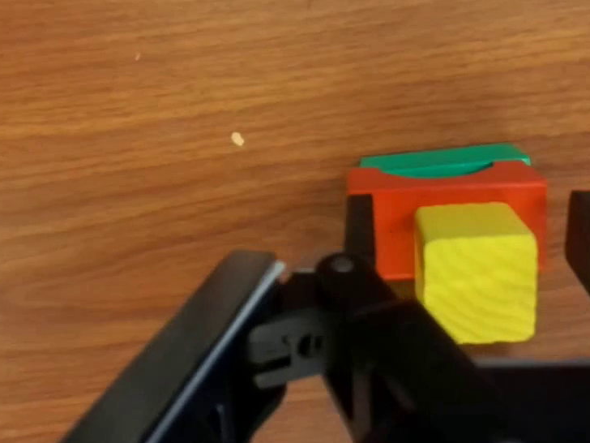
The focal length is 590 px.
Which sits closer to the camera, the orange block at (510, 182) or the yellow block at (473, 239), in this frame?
yellow block

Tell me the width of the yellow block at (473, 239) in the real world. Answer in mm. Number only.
32

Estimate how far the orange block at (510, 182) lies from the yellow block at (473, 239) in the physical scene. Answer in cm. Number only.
3.2

